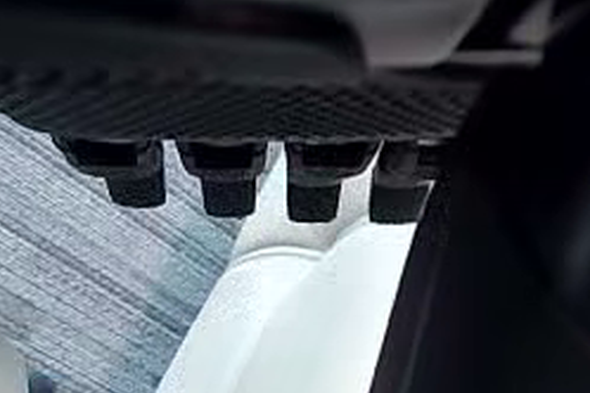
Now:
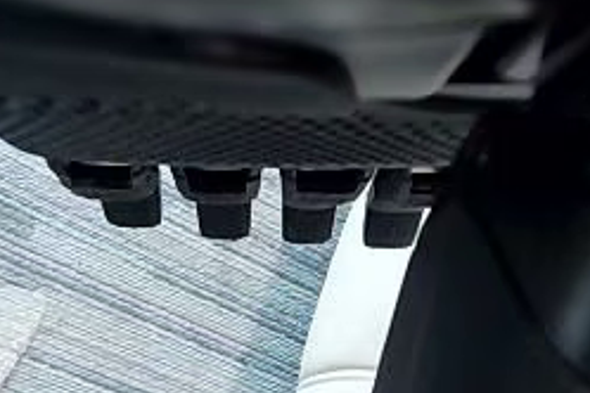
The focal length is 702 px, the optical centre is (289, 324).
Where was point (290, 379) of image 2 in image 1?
[218, 272]
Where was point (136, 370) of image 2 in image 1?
[62, 230]
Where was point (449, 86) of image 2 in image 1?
on the gripper
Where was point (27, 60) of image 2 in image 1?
on the gripper
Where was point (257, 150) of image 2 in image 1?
on the gripper
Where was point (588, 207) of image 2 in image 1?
on the gripper
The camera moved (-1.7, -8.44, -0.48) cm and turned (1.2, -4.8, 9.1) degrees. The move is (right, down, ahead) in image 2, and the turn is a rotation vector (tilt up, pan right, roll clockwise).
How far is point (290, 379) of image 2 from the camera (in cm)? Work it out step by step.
Match in image 1: (218, 272)
Lens distortion: small
With the camera's turn undone = (218, 272) rotated by (-1.2, 4.8, -9.1) degrees = (271, 294)
Disparity in y = 294 − 379 = -85 px
Pixels from centre = 294 − 324 = -30 px
Depth = (focal length × move down − pixels from centre × move ahead) / disparity = (702 × (-8.44) − (-30) × (-0.48)) / (-85) = (-5924.88 − 14.4) / (-85) = -5939.28 / (-85) = 69.9 cm
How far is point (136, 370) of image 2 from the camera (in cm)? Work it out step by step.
Match in image 1: (62, 230)
Lens distortion: small
With the camera's turn undone = (62, 230) rotated by (-1.2, 4.8, -9.1) degrees = (115, 278)
Disparity in y = 278 − 370 = -92 px
Pixels from centre = 278 − 324 = -46 px
Depth = (focal length × move down − pixels from centre × move ahead) / disparity = (702 × (-8.44) − (-46) × (-0.48)) / (-92) = (-5924.88 − 22.08) / (-92) = -5946.96 / (-92) = 64.6 cm
